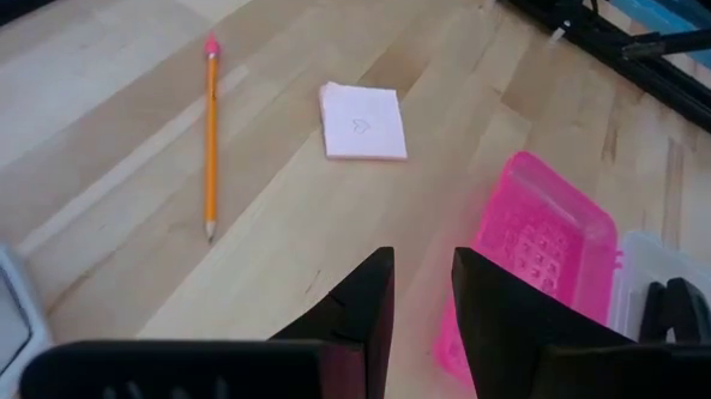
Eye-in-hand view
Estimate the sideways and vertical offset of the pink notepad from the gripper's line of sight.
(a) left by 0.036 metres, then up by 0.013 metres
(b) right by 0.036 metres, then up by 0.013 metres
(a)
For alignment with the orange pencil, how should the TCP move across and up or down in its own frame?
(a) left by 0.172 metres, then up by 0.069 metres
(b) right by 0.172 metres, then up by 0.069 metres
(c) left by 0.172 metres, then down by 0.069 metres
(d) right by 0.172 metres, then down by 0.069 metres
(a)
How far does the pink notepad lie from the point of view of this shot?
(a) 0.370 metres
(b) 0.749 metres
(a)
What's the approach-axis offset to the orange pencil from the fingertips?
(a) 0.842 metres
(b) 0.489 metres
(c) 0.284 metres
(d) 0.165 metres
(c)
